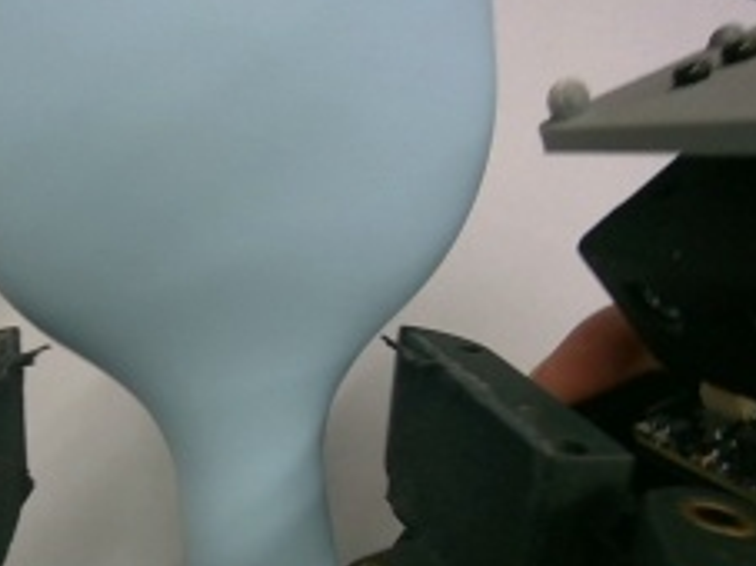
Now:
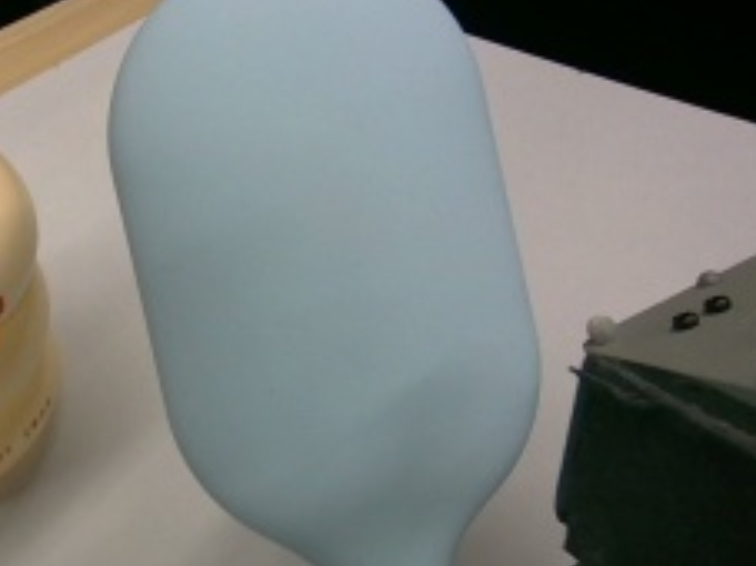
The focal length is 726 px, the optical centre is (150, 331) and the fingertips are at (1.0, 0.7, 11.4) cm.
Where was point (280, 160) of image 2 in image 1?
out of view
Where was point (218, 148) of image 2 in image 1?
out of view
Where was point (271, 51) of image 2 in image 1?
out of view
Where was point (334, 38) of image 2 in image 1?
out of view
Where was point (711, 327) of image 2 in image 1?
[727, 77]
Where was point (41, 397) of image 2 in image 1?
out of view
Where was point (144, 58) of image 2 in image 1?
out of view
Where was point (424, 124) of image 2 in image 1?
out of view
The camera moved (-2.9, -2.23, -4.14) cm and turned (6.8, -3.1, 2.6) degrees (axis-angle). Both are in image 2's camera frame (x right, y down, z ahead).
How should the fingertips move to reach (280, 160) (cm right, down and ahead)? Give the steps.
Match in image 1: out of view, so can't triangulate
Depth by eye: about 13.2 cm
Right of the camera = (x - centre x) * depth / focal length = (280 - 150) * 13.2 / 726 = 2.4 cm
Down from the camera = (y - centre y) * depth / focal length = (160 - 331) * 13.2 / 726 = -3.1 cm
From the fingertips = (right, down, depth) - fingertips = (2.4, -3.1, 13.2) - (1.0, 0.7, 11.4) = (1.4, -3.8, 1.8) cm
Is that point where the fingertips would close? no
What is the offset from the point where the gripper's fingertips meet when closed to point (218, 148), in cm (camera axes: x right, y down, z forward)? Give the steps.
Match in image 1: out of view, so can't triangulate
Depth by eye: about 13.4 cm
Right of the camera = (x - centre x) * depth / focal length = (218 - 150) * 13.4 / 726 = 1.3 cm
Down from the camera = (y - centre y) * depth / focal length = (148 - 331) * 13.4 / 726 = -3.4 cm
From the fingertips = (right, down, depth) - fingertips = (1.3, -3.4, 13.4) - (1.0, 0.7, 11.4) = (0.3, -4.1, 2.0) cm
Is that point where the fingertips would close? no
